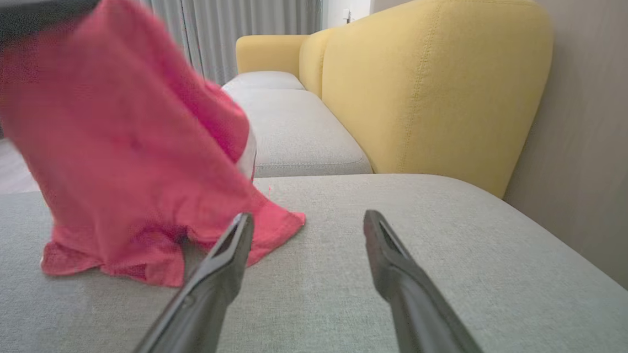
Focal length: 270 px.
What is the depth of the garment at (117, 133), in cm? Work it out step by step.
Actual span: about 19.0 cm
Opposite edges: (61, 24), (183, 262)
Span in pixels = sqrt((183 - 61)^2 + (262 - 24)^2) = 267 px
Depth = focal length * actual span / span in pixels = 270 * 19.0 / 267 = 19.2 cm
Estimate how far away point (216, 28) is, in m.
3.119
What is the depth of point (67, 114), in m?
0.183
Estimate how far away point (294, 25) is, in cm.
318.8
